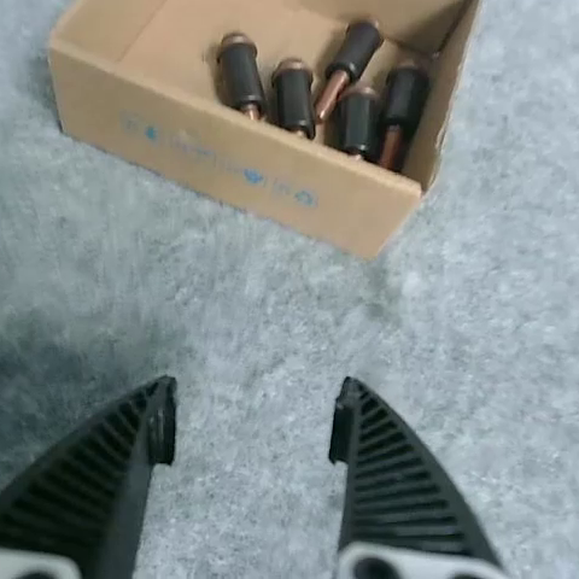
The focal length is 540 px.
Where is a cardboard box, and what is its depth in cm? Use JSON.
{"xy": [216, 150], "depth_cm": 21.7}
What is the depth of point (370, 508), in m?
0.088
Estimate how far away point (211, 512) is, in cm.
18.7
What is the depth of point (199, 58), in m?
0.279
